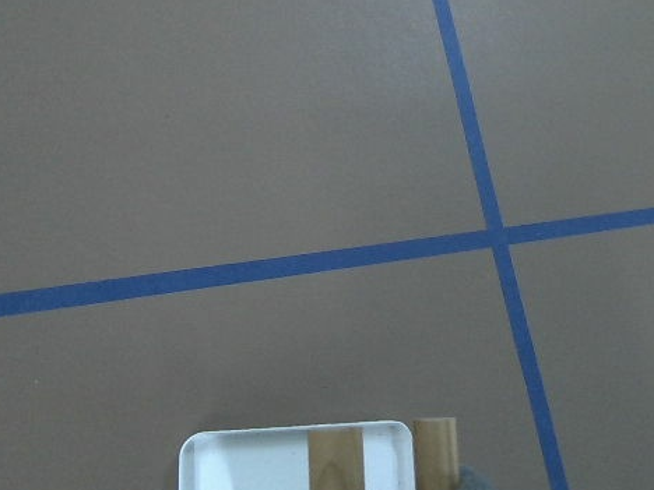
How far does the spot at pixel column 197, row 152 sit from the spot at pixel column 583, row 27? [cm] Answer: Straight line: 25.6 cm.
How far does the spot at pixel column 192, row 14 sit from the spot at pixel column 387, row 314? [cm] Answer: Straight line: 18.3 cm.
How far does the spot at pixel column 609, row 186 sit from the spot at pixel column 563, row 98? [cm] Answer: Straight line: 6.0 cm.
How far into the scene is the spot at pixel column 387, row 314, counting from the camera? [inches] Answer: Close to 12.8 in.
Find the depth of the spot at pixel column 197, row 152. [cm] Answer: Its depth is about 32.3 cm.
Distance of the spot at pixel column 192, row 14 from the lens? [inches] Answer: Around 13.4 in.
